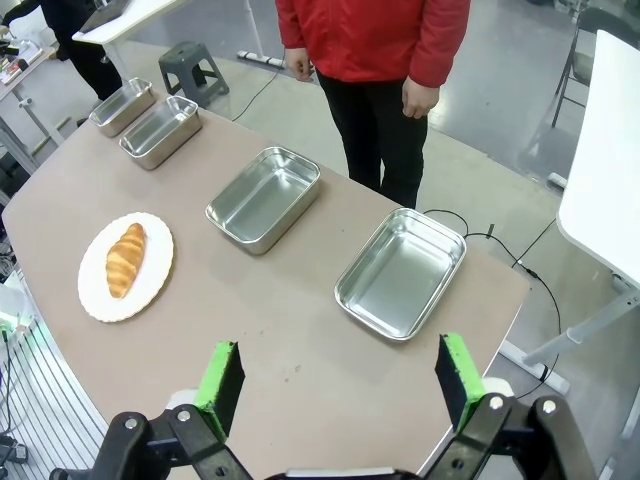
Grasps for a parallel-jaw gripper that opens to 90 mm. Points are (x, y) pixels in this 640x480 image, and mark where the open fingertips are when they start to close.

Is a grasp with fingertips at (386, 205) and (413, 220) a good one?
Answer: No

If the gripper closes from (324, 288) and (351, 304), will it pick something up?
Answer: No

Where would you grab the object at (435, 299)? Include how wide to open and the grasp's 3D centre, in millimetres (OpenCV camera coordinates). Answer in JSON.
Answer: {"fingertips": [[354, 245], [382, 263]], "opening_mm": 52, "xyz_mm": [72, 11, 542]}

